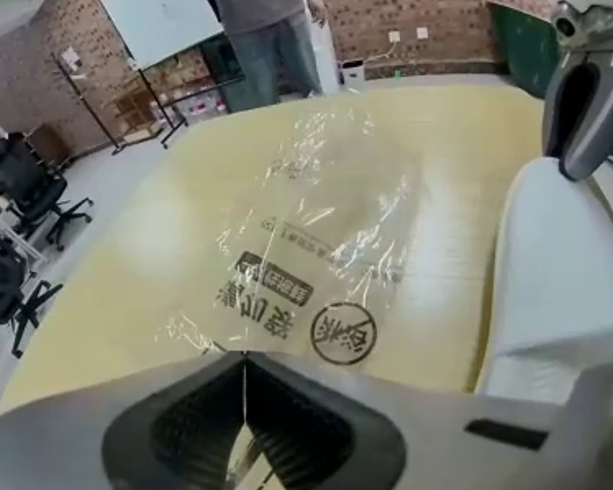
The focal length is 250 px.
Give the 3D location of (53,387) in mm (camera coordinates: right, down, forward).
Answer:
(-244, 155, 148)

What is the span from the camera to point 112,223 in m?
0.290

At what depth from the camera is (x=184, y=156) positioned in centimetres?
36.1

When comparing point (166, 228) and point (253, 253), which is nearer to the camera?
point (253, 253)

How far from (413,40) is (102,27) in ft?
10.958

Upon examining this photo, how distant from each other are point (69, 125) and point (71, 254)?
3.274m

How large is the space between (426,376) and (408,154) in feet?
0.680

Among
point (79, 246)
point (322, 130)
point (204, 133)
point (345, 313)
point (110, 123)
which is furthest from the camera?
point (110, 123)

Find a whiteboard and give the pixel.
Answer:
(161, 2)

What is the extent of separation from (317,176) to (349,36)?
2.407 meters

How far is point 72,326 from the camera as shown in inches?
7.52

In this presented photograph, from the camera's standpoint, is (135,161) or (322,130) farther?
(135,161)

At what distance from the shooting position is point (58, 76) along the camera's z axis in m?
2.004

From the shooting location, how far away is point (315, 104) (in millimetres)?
369

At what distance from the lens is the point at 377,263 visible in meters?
0.188

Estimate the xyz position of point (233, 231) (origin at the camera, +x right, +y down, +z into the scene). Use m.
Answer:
(-0.071, -0.013, 0.234)

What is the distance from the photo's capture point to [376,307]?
0.168 metres

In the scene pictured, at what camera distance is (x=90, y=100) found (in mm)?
2402
